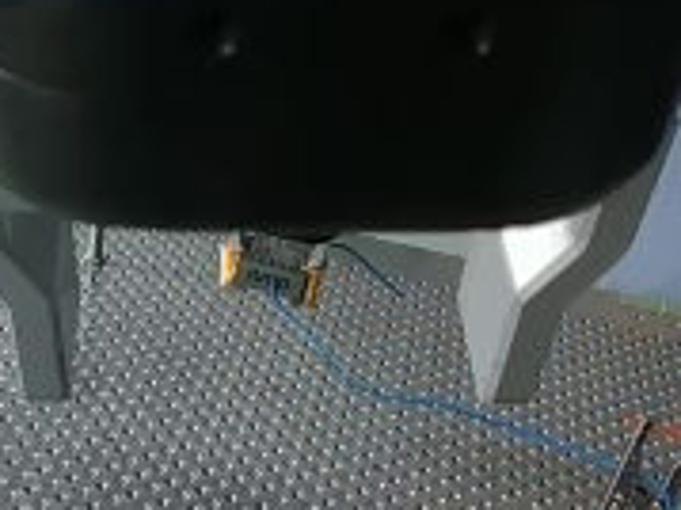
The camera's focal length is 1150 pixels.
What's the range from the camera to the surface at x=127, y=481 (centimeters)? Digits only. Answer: 71.4
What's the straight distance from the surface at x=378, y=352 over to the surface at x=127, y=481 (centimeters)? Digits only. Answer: 26.5
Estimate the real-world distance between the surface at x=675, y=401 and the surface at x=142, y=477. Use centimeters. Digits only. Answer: 43.9
